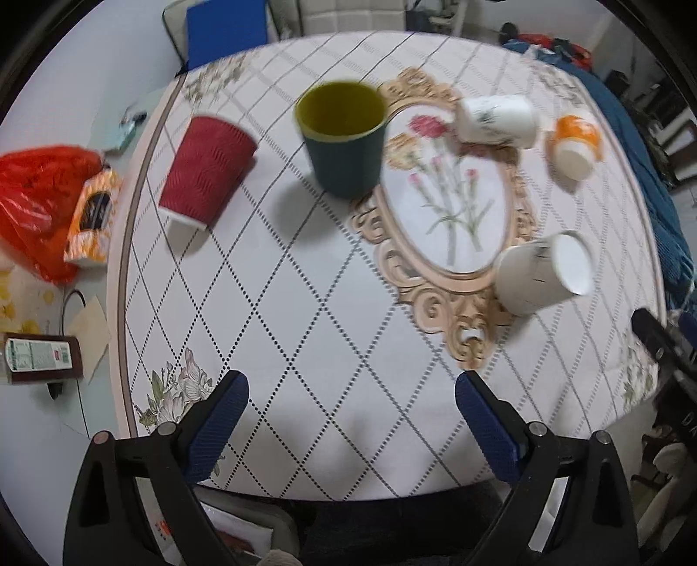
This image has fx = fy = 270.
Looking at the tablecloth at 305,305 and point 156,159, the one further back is point 156,159.
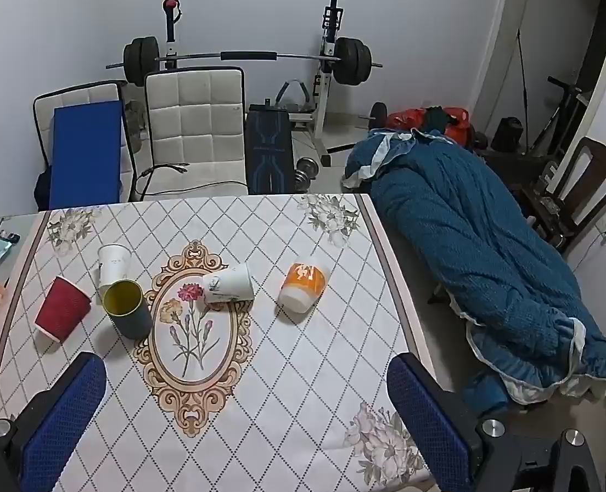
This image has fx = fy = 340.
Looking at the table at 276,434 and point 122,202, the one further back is point 122,202.
